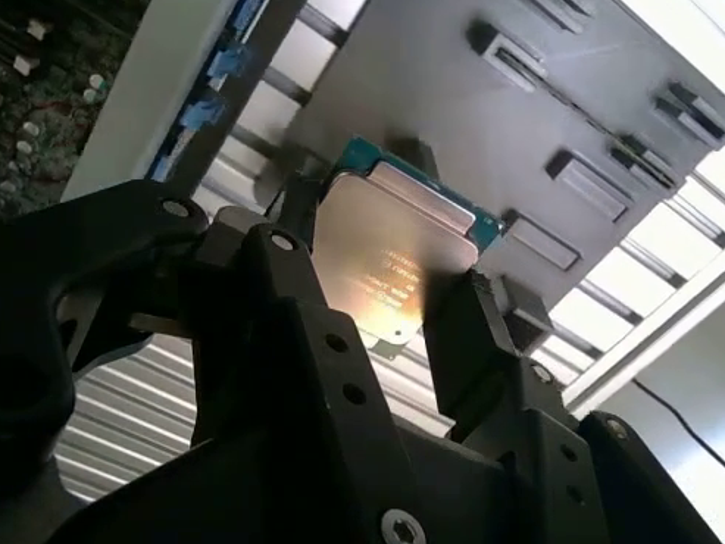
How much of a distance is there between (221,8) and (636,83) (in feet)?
0.863

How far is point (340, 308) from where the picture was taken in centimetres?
14.8

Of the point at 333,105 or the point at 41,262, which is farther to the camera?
the point at 333,105

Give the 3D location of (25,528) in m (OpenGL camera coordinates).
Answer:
(-0.034, -0.026, -0.058)

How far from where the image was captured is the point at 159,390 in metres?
0.455

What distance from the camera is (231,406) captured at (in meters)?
0.091

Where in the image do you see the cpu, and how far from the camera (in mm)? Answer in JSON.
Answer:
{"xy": [394, 262], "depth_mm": 143}

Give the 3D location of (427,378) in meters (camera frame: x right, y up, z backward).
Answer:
(0.050, -0.083, -0.453)

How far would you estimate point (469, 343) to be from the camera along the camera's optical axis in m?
0.134

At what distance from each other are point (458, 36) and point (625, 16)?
91mm

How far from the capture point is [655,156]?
0.326m

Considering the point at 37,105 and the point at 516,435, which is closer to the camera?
the point at 516,435

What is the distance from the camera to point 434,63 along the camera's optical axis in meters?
0.322

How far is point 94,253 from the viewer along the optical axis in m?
0.086

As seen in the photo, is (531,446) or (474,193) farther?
(474,193)

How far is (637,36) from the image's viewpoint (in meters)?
0.316

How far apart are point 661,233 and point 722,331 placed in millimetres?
217

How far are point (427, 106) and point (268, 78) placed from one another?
92mm
